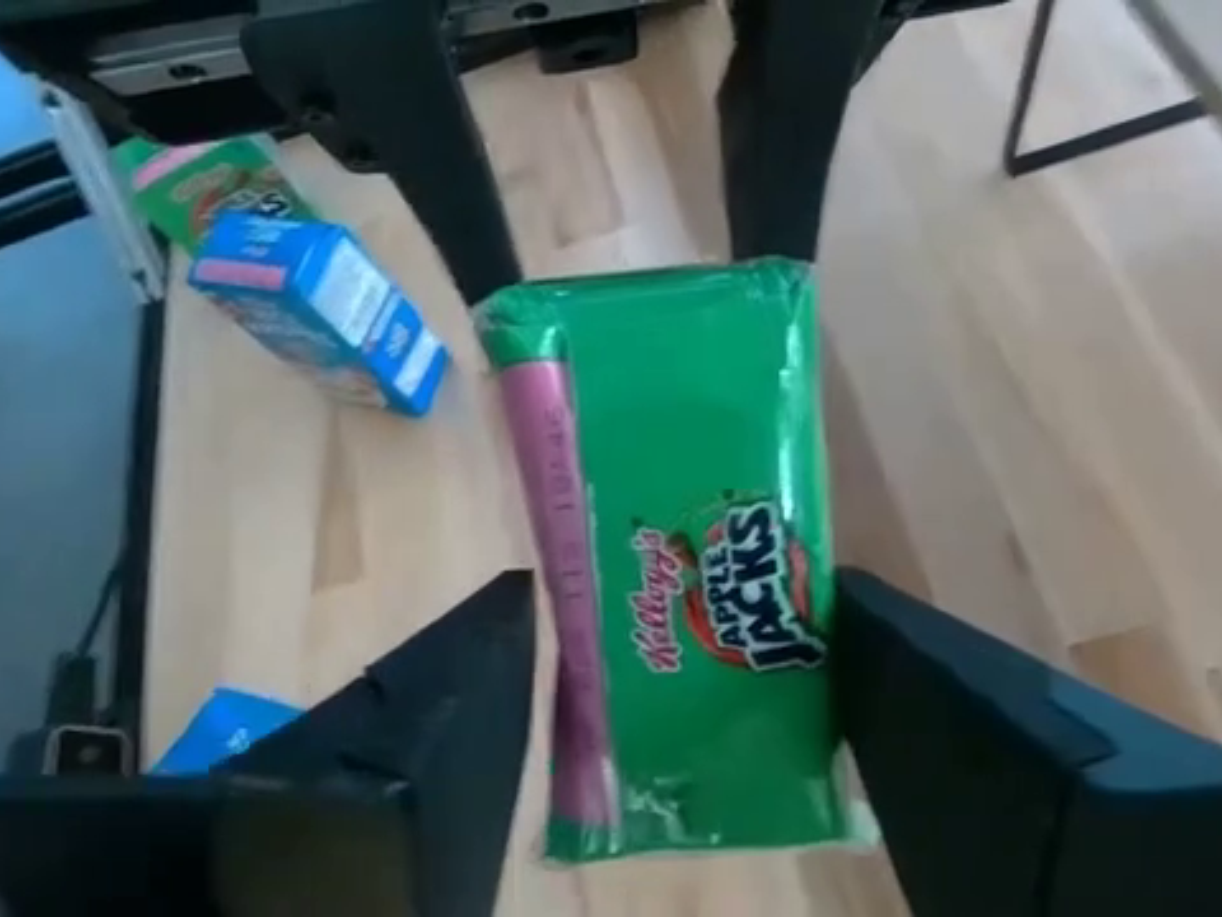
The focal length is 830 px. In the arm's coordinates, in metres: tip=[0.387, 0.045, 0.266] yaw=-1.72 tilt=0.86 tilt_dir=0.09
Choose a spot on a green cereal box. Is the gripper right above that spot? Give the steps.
Green cereal box: pixel (197, 179)
Going straight down, the gripper lands at: (692, 600)
Error right in the picture ≈ -0.280 m
Error up in the picture ≈ 0.297 m
Picture right, in the arm's axes = (cos(yaw), sin(yaw)) = (cos(-1.72), sin(-1.72)) = (-0.149, -0.989)
Picture up, in the arm's axes = (-sin(yaw), cos(yaw)) = (0.989, -0.149)
Move = error right * picture right + error up * picture up = -0.280 * (-0.149, -0.989) + 0.297 * (0.989, -0.149) = (0.335, 0.233) m
New position = tip + move = (0.387, 0.045) + (0.335, 0.233) = (0.722, 0.278) m
Distance to move = sqrt(0.335^2 + 0.233^2) = 0.408 m
Lined up (within 0.02 m)? 0.408 >= 0.02, so no
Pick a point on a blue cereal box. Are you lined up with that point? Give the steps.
Blue cereal box: pixel (286, 271)
Going straight down, the gripper lands at: (692, 600)
Error right in the picture ≈ -0.200 m
Error up in the picture ≈ 0.208 m
Picture right, in the arm's axes = (cos(yaw), sin(yaw)) = (cos(-1.72), sin(-1.72)) = (-0.149, -0.989)
Picture up, in the arm's axes = (-sin(yaw), cos(yaw)) = (0.989, -0.149)
Move = error right * picture right + error up * picture up = -0.200 * (-0.149, -0.989) + 0.208 * (0.989, -0.149) = (0.236, 0.167) m
New position = tip + move = (0.387, 0.045) + (0.236, 0.167) = (0.623, 0.212) m
Distance to move = sqrt(0.236^2 + 0.167^2) = 0.289 m
Lined up (within 0.02 m)? 0.289 >= 0.02, so no
